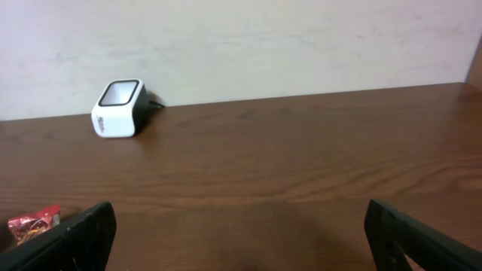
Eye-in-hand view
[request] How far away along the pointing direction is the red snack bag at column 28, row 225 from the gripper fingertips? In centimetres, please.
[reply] ~13.2 cm
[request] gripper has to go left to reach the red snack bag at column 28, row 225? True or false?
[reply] true
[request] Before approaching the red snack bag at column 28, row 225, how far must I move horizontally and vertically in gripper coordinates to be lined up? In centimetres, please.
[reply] left: 23.7 cm, down: 13.6 cm
